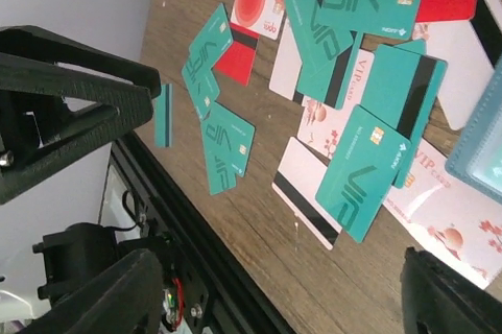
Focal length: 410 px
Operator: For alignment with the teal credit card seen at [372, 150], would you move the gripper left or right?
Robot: right
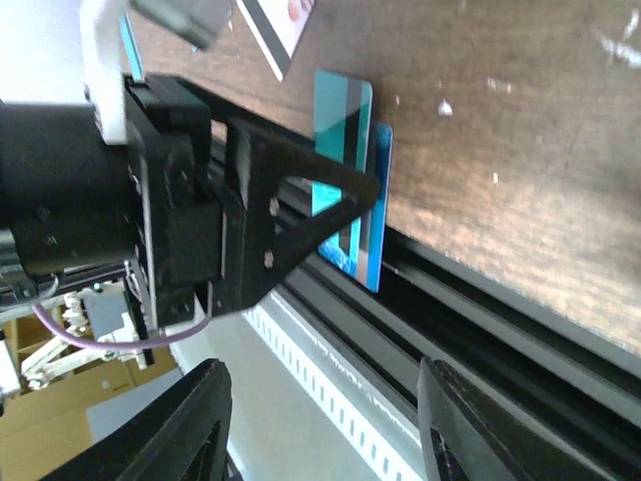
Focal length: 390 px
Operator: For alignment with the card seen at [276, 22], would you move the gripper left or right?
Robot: left
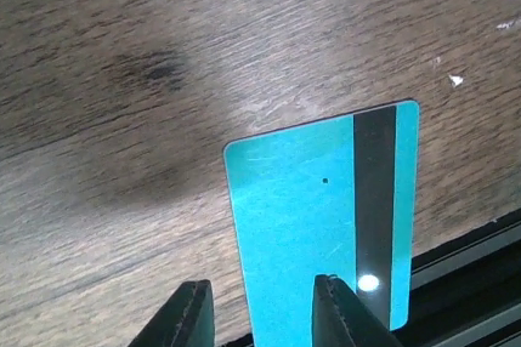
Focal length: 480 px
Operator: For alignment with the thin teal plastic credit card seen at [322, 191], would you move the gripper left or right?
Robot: right
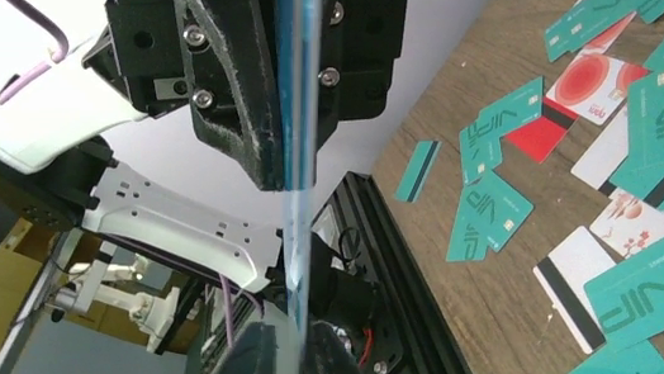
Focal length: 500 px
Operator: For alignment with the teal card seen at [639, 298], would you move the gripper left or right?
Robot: right
